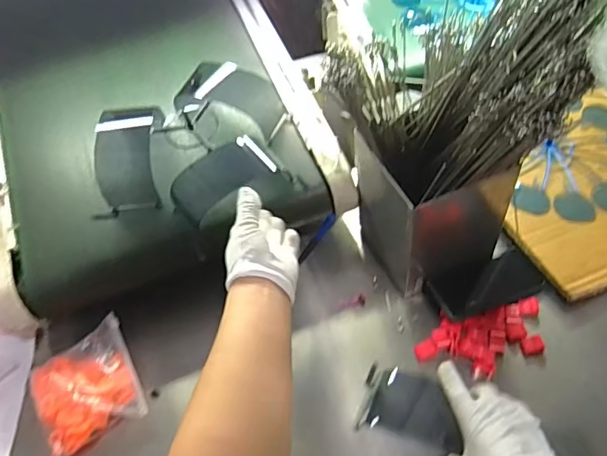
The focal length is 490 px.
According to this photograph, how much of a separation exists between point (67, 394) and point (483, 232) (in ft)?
1.95

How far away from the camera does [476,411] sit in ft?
1.63

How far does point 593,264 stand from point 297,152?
1.501ft

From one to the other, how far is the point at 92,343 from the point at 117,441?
0.13 m

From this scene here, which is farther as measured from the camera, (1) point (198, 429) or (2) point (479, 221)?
(2) point (479, 221)

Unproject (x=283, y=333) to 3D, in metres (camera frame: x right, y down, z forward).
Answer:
(-0.016, 0.100, 0.468)

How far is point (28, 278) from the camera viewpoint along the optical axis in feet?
2.20

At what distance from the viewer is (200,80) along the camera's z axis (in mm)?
789

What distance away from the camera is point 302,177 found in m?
0.71

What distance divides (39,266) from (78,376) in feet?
0.48

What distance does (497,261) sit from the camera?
712mm

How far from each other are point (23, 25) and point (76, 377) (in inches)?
26.08

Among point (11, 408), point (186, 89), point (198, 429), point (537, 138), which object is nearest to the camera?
point (198, 429)

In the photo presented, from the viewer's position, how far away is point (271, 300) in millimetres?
484

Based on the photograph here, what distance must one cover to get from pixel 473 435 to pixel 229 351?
260 mm

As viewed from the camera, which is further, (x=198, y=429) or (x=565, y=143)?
(x=565, y=143)

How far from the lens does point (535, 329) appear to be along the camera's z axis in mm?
641

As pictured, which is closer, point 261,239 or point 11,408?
point 261,239

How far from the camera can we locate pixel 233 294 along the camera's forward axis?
497 mm

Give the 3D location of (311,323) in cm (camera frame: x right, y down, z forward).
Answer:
(1.8, 15.9, 82.3)

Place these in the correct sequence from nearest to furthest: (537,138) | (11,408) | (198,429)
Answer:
(198,429), (537,138), (11,408)

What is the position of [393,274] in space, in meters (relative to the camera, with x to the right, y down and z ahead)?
(0.131, 0.067, 0.691)

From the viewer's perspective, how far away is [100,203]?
0.72 metres
